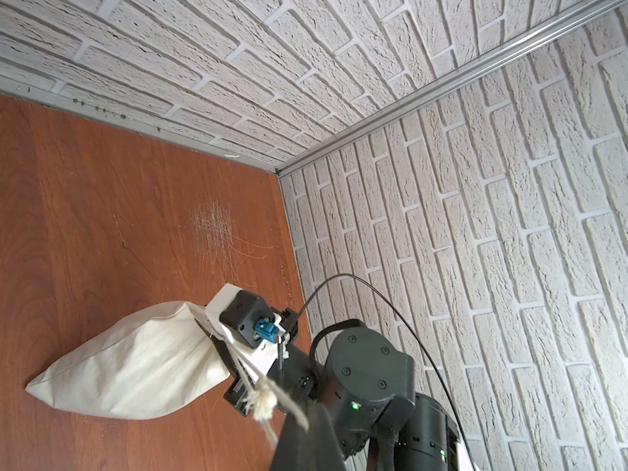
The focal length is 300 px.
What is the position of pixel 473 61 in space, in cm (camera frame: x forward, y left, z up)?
(69.7, -35.8, 36.6)

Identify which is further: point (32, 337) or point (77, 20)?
point (77, 20)

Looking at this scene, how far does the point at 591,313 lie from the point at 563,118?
0.36m

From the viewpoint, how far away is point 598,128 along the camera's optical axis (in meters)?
0.59

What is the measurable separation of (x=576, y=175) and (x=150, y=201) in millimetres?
825

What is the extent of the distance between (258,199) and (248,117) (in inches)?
8.12

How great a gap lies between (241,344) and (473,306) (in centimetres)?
62.5

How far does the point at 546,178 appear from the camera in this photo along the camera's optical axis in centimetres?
63.0

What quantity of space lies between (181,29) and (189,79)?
0.337ft

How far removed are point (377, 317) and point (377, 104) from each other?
0.52 m

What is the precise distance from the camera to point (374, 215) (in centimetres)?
82.9

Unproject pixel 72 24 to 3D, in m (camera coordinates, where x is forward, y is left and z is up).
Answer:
(0.402, 0.322, 0.263)

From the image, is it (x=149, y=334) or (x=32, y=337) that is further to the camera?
(x=32, y=337)

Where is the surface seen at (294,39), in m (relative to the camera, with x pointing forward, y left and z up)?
(0.520, 0.035, 0.310)

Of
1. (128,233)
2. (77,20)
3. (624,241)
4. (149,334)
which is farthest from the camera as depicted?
(624,241)

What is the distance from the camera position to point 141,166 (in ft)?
1.85

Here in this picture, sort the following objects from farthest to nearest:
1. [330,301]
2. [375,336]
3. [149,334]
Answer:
[330,301] → [149,334] → [375,336]

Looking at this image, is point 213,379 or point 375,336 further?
point 213,379

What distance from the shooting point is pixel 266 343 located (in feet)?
0.84

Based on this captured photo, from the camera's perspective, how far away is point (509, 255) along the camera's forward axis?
2.162 feet

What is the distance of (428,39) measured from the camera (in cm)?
59.9

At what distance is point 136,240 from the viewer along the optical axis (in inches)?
20.42

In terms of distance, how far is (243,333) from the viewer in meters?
0.23
